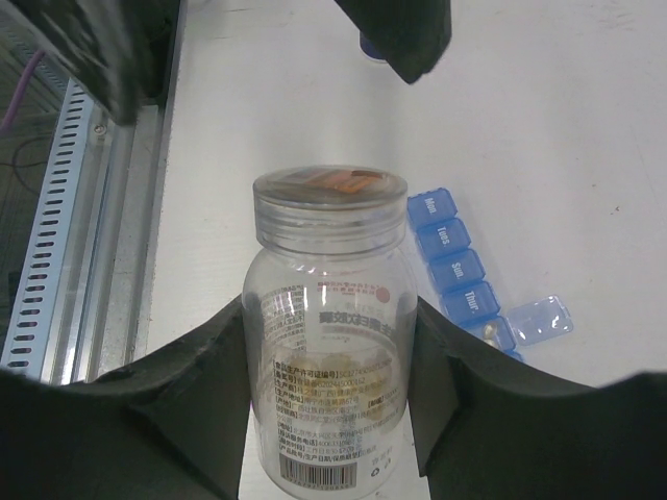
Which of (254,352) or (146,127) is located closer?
(254,352)

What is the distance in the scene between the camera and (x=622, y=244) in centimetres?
34.0

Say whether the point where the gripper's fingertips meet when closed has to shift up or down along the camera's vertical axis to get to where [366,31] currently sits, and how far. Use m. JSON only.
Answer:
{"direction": "up", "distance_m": 0.081}

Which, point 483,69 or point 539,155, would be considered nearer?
point 539,155

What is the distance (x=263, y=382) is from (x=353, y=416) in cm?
2.6

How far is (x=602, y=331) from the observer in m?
0.317

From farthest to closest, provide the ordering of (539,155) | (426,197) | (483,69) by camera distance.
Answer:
(483,69), (539,155), (426,197)

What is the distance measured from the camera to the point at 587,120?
383 millimetres

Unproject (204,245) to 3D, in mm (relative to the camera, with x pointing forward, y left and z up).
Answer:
(362, 116, 7)

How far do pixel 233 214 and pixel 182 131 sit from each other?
0.364ft

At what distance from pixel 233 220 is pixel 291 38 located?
0.222 m

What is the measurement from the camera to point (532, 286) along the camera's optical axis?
332mm

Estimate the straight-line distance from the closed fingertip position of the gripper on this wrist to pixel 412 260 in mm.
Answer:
209

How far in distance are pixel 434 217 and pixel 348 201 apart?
10.20 inches

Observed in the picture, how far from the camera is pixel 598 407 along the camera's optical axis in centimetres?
4.3

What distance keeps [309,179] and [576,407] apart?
74 millimetres

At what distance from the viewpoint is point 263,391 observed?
4.44 inches

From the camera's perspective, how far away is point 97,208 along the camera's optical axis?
1.258ft

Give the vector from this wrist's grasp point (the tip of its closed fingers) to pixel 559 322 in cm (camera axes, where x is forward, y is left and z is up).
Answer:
(13.8, -16.1, -3.2)

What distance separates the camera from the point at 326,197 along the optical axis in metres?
0.089

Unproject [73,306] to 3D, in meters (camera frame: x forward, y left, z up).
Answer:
(0.351, 0.229, -0.047)

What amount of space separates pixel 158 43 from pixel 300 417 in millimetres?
478

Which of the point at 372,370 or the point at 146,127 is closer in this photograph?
the point at 372,370

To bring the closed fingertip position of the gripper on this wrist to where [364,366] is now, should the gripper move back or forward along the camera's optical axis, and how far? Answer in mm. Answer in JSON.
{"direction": "back", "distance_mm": 47}

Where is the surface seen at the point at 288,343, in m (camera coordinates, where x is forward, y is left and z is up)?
(0.100, 0.012, -0.022)

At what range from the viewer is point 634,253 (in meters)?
0.337

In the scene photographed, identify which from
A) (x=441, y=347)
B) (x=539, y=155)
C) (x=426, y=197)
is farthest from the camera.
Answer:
(x=539, y=155)
